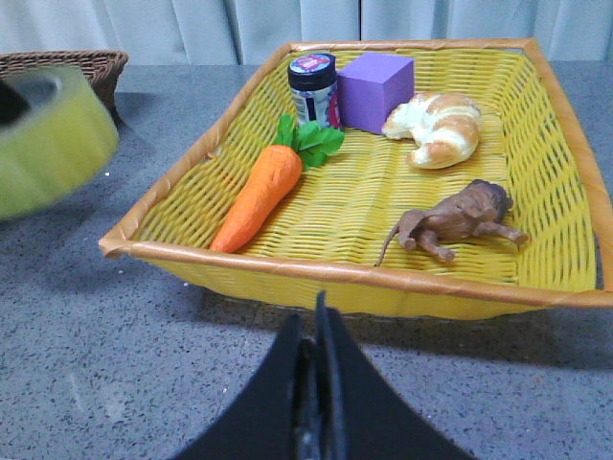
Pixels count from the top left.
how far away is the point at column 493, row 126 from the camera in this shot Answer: approx. 48.9 cm
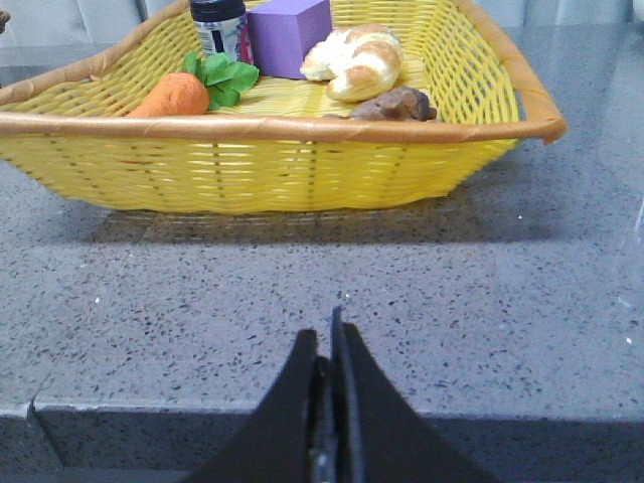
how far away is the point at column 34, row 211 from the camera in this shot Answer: approx. 30.6 cm
